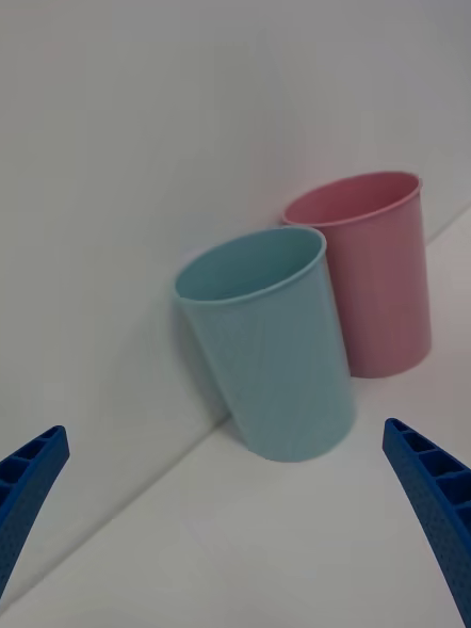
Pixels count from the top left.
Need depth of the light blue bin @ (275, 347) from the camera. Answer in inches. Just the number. 15.6
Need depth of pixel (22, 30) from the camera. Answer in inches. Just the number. 13.3
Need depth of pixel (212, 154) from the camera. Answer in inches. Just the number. 18.5
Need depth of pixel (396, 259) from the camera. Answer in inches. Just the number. 18.3
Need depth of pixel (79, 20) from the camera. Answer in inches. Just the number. 14.2
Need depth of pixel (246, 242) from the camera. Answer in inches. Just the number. 19.6
